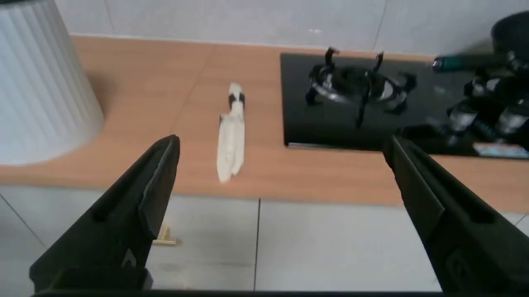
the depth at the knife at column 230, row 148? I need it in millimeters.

386 millimeters

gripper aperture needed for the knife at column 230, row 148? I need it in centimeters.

3.9 centimeters

